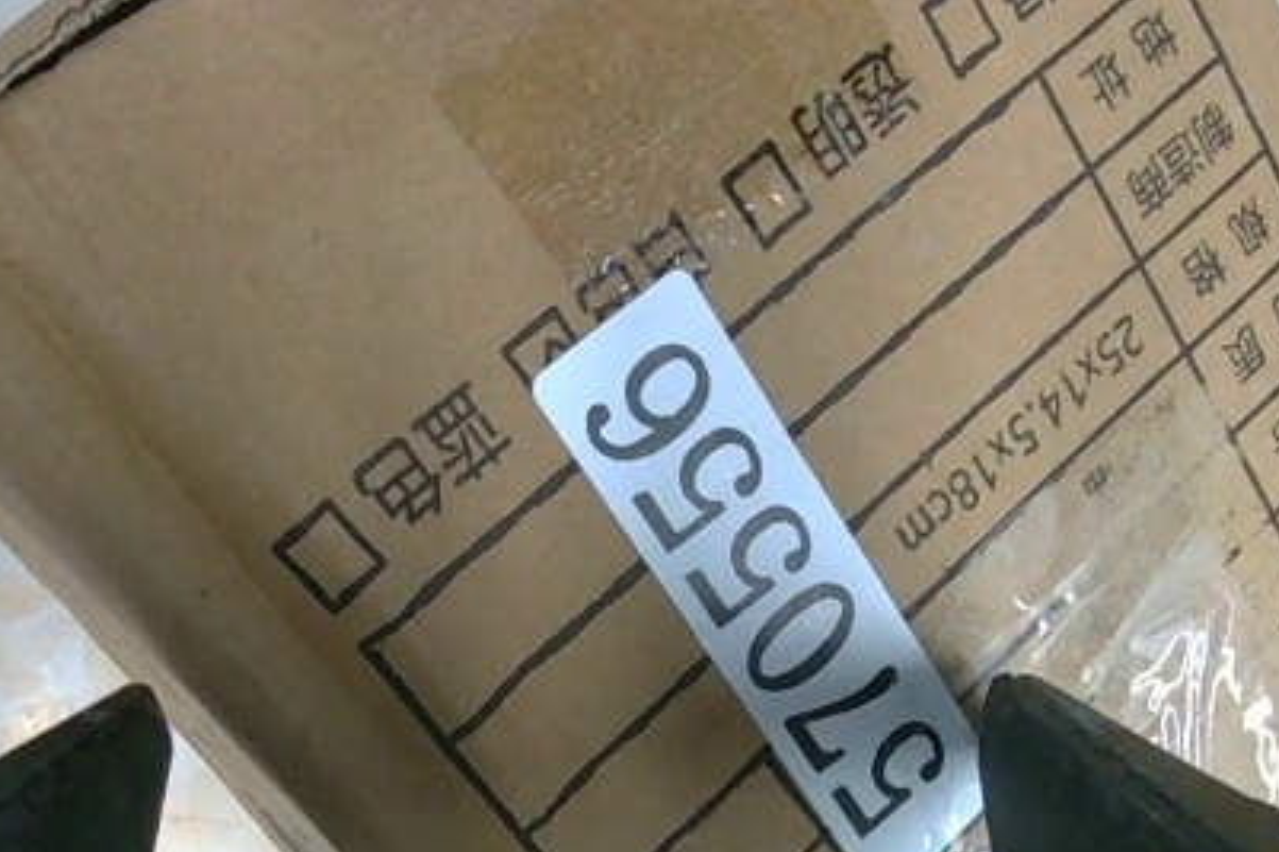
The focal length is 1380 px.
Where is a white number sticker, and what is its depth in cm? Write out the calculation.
Position in the image: (655, 406)
Opposite edges: (699, 637), (853, 539)
Size in the image = √((853 - 699)² + (637 - 539)²) = 183 px
Actual size ≈ 1.9 cm
Distance = focal length × actual size / size in the image = 1380 × 1.9 / 183 = 14.3 cm
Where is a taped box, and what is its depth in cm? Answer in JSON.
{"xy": [629, 295], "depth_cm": 13.2}
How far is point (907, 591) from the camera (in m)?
0.145
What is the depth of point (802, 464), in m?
0.139
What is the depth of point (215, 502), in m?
0.123
